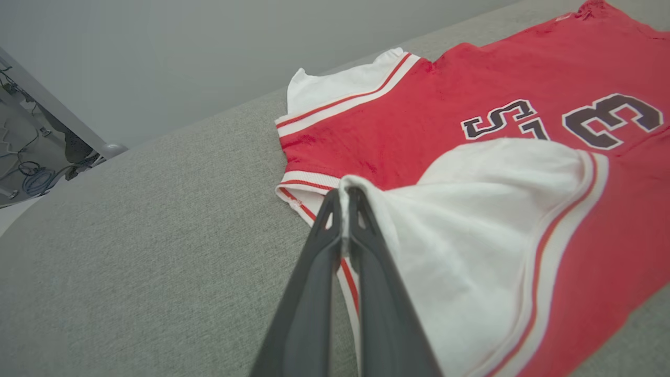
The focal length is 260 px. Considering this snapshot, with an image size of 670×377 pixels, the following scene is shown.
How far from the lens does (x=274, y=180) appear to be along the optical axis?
0.212m

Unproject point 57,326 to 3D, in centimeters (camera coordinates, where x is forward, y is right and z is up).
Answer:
(16.8, -19.9, -10.6)

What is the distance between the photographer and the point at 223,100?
1.733 ft

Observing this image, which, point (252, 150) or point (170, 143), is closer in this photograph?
point (252, 150)

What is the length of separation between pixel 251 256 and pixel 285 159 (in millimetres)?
88

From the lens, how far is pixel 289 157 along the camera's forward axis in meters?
0.216

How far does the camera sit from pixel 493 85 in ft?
0.781

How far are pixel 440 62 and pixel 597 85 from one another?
0.463ft

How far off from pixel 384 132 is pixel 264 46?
0.382 m

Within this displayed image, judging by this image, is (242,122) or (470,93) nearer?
(470,93)

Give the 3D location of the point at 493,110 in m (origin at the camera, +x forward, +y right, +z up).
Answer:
(0.218, 0.138, 0.060)

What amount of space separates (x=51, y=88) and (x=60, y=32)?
0.105 meters

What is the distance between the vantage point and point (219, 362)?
0.460 ft

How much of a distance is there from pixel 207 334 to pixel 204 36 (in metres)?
0.469

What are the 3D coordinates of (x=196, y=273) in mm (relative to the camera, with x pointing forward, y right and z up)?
(174, -96, -64)

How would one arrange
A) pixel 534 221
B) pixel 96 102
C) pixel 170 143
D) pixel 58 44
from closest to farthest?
pixel 534 221
pixel 170 143
pixel 58 44
pixel 96 102

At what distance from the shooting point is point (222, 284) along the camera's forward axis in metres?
0.166

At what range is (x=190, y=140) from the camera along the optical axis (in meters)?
0.279

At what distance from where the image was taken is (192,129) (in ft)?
0.977

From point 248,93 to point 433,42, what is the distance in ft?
1.223

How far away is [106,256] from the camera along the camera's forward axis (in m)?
0.196

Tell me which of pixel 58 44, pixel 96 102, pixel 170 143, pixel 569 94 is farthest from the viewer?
pixel 96 102

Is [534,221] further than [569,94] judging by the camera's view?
No
